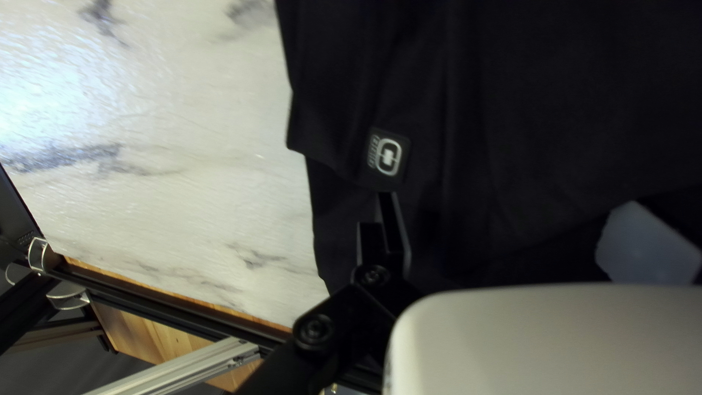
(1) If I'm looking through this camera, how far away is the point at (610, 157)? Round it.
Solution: Around 14 centimeters
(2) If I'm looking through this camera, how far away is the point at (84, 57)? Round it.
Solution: Around 23 centimeters
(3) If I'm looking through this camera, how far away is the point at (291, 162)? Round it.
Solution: Around 23 centimeters
